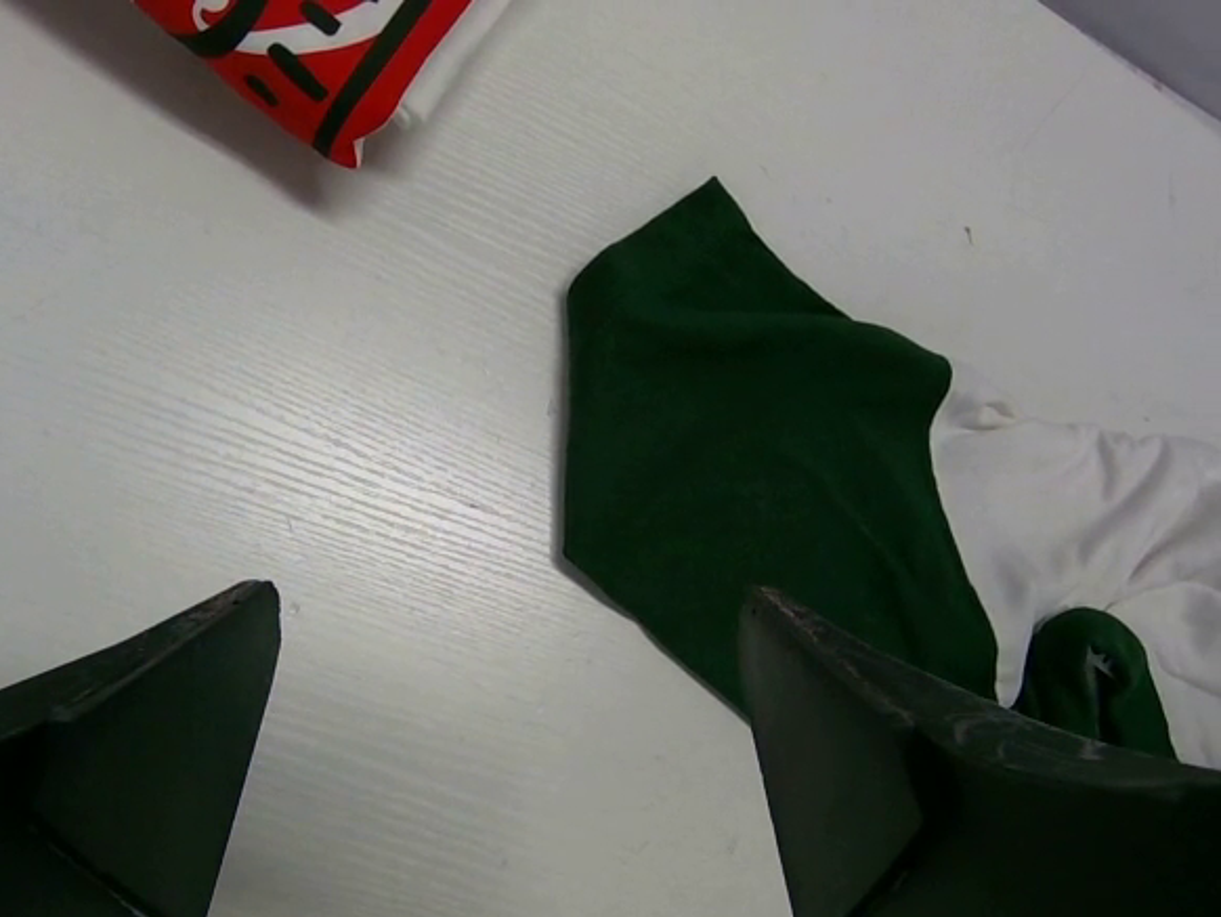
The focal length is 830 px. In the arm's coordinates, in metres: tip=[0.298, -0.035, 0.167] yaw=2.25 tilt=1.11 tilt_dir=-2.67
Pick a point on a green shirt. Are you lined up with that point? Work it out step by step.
Green shirt: pixel (760, 441)
Spot straight below the gripper: (355, 634)
Offset right in the picture ≈ 0.168 m
Offset up in the picture ≈ 0.085 m
Picture right, in the arm's axes = (cos(yaw), sin(yaw)) = (cos(2.25), sin(2.25)) = (-0.628, 0.778)
Picture up, in the arm's axes = (-sin(yaw), cos(yaw)) = (-0.778, -0.628)
Move = offset right · picture right + offset up · picture up = 0.168 · (-0.628, 0.778) + 0.085 · (-0.778, -0.628) = (-0.172, 0.077) m
Goal = tip + move = (0.298, -0.035) + (-0.172, 0.077) = (0.126, 0.042) m
Length of the move = √((-0.172)² + 0.077²) = 0.188 m
Lined up (within 0.02 m)? 0.188 ≥ 0.02, so no
